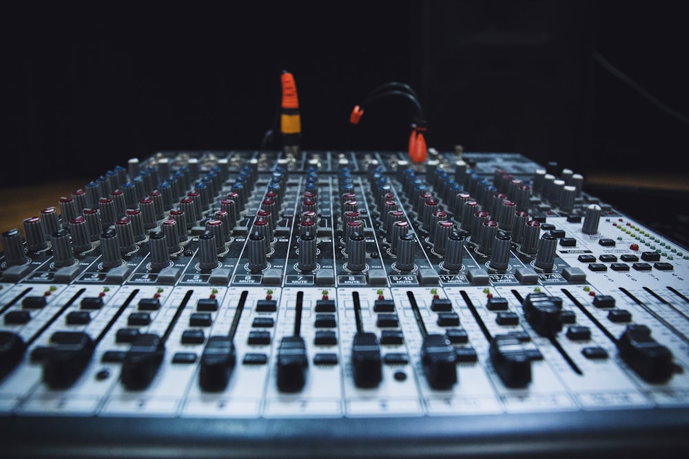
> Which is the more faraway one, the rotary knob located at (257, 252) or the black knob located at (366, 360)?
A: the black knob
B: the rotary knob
B
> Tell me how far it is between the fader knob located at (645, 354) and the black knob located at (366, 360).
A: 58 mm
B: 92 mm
B
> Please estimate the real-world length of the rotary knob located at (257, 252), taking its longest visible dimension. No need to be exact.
18 mm
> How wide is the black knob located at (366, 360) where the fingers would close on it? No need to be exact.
9 mm
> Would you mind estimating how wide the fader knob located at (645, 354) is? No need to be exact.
12 mm
